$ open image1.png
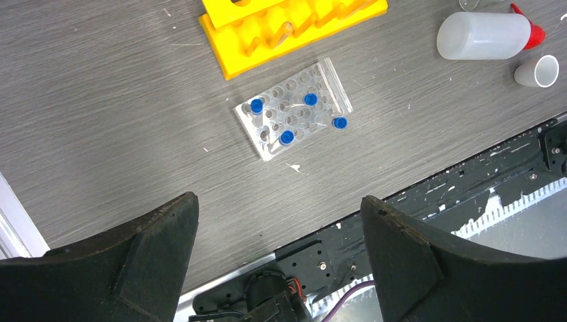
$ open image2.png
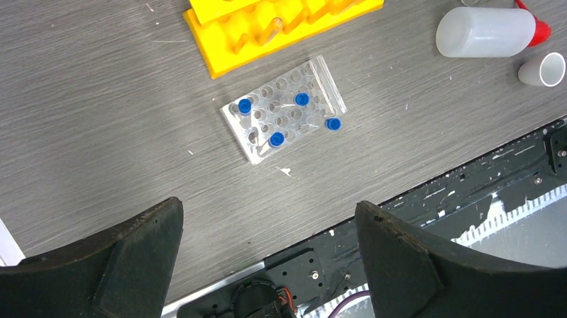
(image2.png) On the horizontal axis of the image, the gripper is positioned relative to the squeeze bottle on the left.
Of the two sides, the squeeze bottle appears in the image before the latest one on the right.
